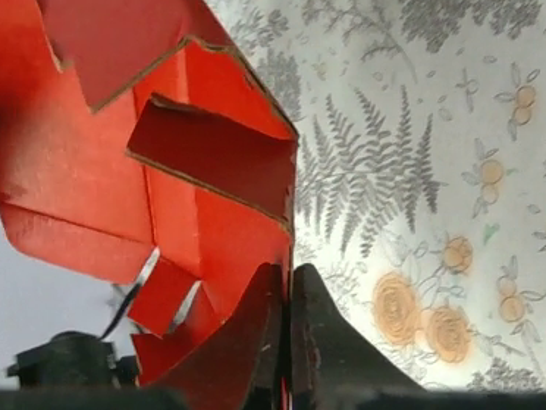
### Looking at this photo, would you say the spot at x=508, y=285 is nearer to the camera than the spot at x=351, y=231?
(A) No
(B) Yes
B

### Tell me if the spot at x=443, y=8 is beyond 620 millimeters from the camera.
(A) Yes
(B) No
B

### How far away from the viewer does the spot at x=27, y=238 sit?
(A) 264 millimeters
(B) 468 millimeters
A

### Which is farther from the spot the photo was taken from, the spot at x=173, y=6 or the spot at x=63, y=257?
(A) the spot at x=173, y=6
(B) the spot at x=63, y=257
B

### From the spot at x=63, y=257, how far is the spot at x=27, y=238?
18 millimeters

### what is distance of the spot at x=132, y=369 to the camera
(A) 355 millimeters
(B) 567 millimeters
B

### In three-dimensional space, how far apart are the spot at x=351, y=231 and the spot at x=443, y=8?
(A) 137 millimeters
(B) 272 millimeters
A

